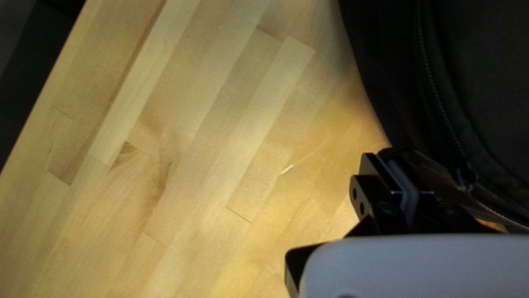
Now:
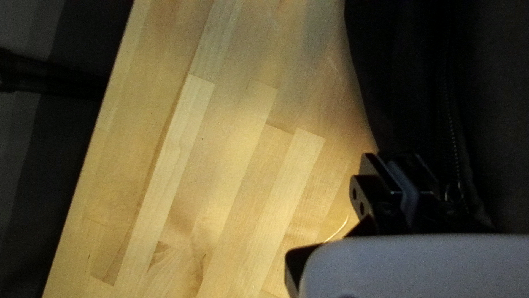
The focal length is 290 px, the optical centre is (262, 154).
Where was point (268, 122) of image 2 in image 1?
[258, 27]
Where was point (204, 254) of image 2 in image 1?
[171, 161]
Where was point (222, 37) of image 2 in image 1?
out of view
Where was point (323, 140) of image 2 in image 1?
[313, 51]
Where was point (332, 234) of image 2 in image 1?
[307, 155]
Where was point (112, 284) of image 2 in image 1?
[69, 183]
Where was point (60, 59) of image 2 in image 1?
out of view
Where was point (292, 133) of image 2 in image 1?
[281, 41]
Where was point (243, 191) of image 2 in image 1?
[222, 97]
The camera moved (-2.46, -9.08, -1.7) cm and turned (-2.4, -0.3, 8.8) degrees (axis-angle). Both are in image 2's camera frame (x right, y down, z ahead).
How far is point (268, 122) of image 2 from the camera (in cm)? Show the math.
Match in image 1: (258, 27)
Lens distortion: small
Without the rotation = (258, 27) rotated by (2.4, 0.3, -8.8) degrees = (239, 14)
Shift in y = 14 - 122 = -108 px
Pixels from centre = 14 - 154 = -140 px
Depth = (focal length * move down - pixels from centre * move ahead) / shift = (290 * (-9.08) - (-140) * (-1.7)) / (-108) = (-2633.2 - 238) / (-108) = -2871.2 / (-108) = 26.6 cm
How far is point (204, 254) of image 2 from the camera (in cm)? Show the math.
Match in image 1: (171, 161)
Lens distortion: small
Without the rotation = (171, 161) rotated by (2.4, 0.3, -8.8) degrees = (174, 163)
Shift in y = 163 - 254 = -91 px
Pixels from centre = 163 - 154 = 9 px
Depth = (focal length * move down - pixels from centre * move ahead) / shift = (290 * (-9.08) - 9 * (-1.7)) / (-91) = (-2633.2 - (-15.3)) / (-91) = -2617.9 / (-91) = 28.8 cm
